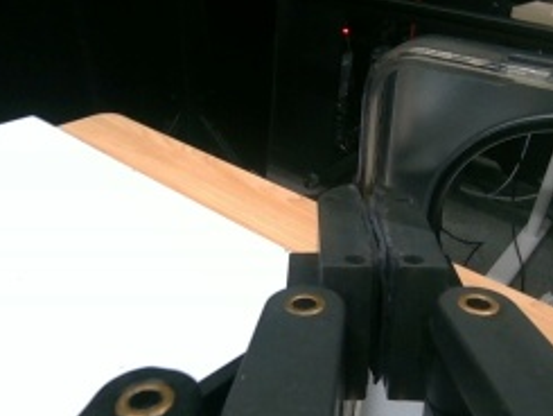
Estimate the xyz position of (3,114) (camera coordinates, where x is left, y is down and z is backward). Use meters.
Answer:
(0.665, -0.229, -1.270)

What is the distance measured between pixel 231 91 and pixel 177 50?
0.652 ft

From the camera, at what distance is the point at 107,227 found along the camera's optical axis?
1.370ft

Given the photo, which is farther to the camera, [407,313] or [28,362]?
[28,362]

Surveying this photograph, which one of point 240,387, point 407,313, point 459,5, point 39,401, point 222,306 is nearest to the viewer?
point 240,387

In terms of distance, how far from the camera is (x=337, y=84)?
62.82 inches

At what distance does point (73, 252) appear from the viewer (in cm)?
38.8

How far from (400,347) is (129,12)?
58.96 inches

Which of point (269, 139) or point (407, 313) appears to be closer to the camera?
point (407, 313)

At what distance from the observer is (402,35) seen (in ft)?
6.306

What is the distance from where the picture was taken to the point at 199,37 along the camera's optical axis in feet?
4.916

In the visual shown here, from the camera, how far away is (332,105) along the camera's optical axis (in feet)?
5.344

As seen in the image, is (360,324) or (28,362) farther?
(28,362)

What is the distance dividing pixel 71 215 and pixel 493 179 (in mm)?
1766

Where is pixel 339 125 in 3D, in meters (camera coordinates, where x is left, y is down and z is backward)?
(-0.230, -0.294, -1.748)

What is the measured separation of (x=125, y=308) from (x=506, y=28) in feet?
2.767

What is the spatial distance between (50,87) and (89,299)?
116.0 centimetres

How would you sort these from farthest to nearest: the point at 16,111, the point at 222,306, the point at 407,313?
1. the point at 16,111
2. the point at 222,306
3. the point at 407,313

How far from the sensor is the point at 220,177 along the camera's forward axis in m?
0.529

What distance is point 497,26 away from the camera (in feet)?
2.865

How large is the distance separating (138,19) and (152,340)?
4.284 feet

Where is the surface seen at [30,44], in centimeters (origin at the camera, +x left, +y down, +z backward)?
(59.8, -40.0, -126.5)

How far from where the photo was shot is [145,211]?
438 mm
